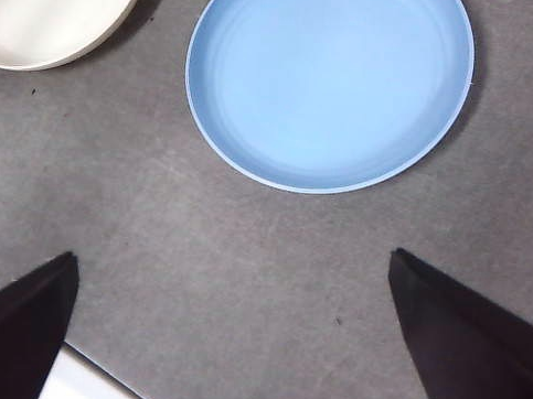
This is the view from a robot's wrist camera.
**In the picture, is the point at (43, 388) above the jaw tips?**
no

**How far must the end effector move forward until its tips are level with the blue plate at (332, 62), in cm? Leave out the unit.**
26.3

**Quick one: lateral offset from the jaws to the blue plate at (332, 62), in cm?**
right: 7.3

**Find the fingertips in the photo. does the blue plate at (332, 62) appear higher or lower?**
higher

